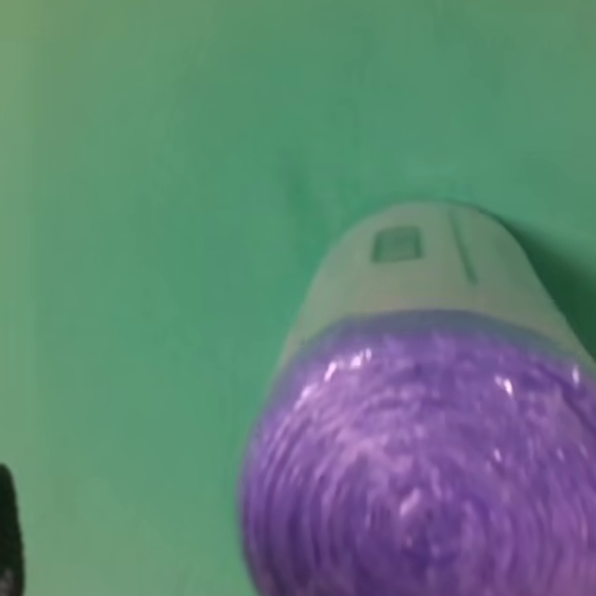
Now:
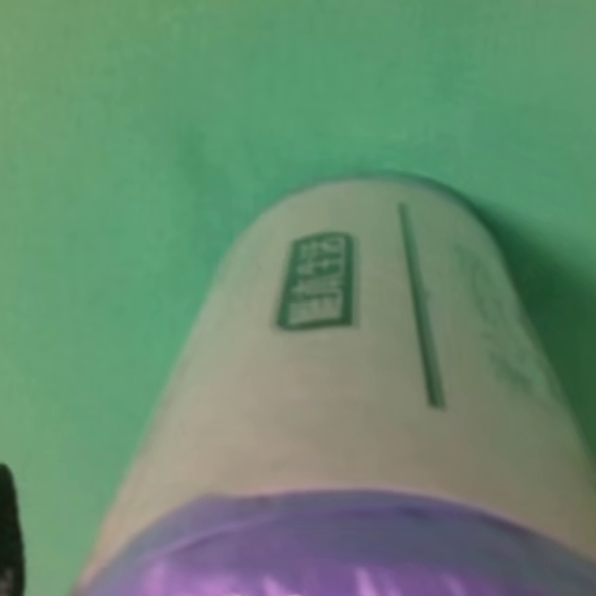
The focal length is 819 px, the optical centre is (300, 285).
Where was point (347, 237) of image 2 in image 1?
[414, 228]
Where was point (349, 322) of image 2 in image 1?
[420, 256]
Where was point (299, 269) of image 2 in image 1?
[383, 241]
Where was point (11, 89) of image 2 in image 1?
[170, 149]
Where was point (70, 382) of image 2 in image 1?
[201, 368]
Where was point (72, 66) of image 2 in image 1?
[214, 132]
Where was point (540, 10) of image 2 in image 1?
[546, 81]
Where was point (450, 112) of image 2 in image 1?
[484, 155]
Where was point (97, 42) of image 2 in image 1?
[232, 115]
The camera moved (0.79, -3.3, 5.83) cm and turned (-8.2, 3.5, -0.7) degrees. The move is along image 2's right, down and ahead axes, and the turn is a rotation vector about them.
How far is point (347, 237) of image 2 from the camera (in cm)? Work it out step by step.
Match in image 1: (414, 228)
Lens distortion: small
With the camera's turn undone = (414, 228) rotated by (8.2, -3.5, 0.7) degrees = (366, 110)
Shift in y = 110 - 237 = -127 px
Pixels from centre = 110 - 285 = -175 px
Depth = (focal length · move down - pixels from centre · move ahead) / shift = (819 · (-3.3) - (-175) · 5.83) / (-127) = (-2702.7 - (-1020.25)) / (-127) = -1682.45 / (-127) = 13.2 cm
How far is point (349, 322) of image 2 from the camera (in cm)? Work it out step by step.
Match in image 1: (420, 256)
Lens distortion: small
With the camera's turn undone = (420, 256) rotated by (8.2, -3.5, 0.7) degrees = (372, 139)
Shift in y = 139 - 322 = -183 px
Pixels from centre = 139 - 285 = -146 px
Depth = (focal length · move down - pixels from centre · move ahead) / shift = (819 · (-3.3) - (-146) · 5.83) / (-183) = (-2702.7 - (-851.18)) / (-183) = -1851.52 / (-183) = 10.1 cm
